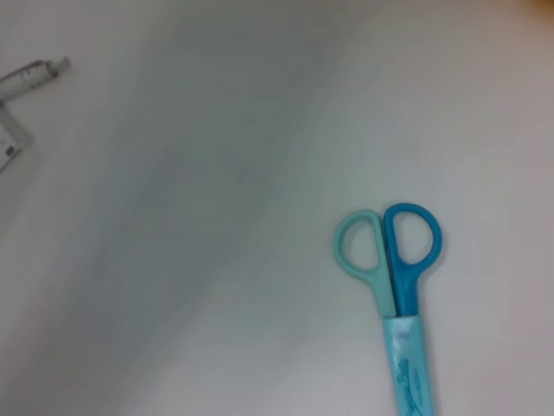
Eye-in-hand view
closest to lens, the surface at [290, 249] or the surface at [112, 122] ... The surface at [290, 249]
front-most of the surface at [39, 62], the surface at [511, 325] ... The surface at [511, 325]
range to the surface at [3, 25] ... 14.2 in
